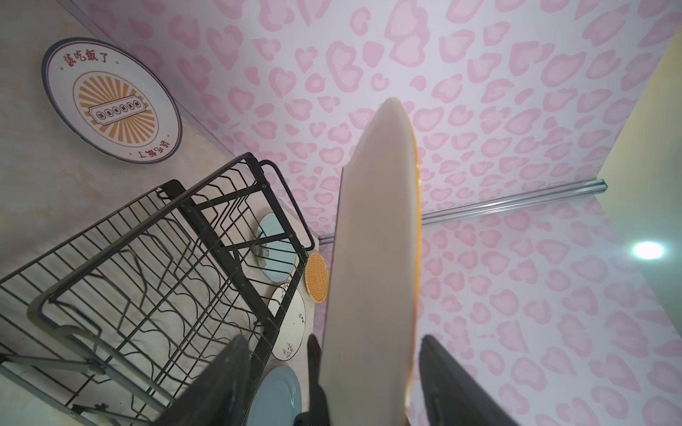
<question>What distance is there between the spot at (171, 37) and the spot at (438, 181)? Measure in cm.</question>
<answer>Approximately 75.0 cm</answer>
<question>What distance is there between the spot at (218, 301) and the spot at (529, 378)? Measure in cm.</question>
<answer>Approximately 79.8 cm</answer>
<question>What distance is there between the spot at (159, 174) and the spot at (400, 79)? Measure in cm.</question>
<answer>Approximately 53.2 cm</answer>
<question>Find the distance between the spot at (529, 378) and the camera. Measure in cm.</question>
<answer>Approximately 61.5 cm</answer>
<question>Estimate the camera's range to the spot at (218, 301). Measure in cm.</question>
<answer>Approximately 53.7 cm</answer>
